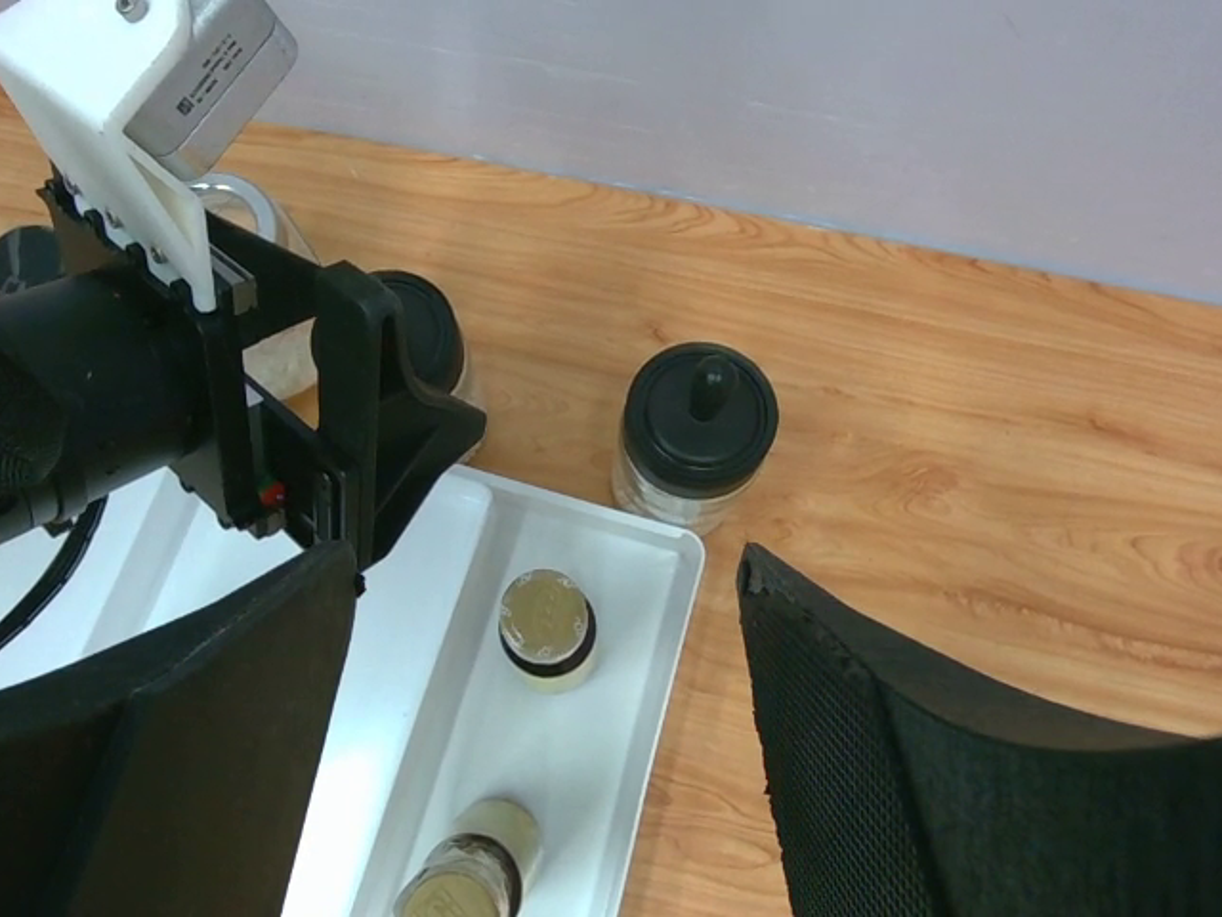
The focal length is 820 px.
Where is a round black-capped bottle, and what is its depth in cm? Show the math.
Position in the image: (699, 409)
Endpoints: (624, 411), (764, 458)
Apparent size = √((764 - 624)² + (458 - 411)²) = 148 px
Physical size ≈ 5.9 cm
Depth = focal length · physical size / apparent size = 820 · 5.9 / 148 = 32.7 cm
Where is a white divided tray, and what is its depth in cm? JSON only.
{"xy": [445, 736], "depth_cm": 39.5}
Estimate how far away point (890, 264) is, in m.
0.47
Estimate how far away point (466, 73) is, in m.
0.43
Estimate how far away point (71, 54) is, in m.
0.16
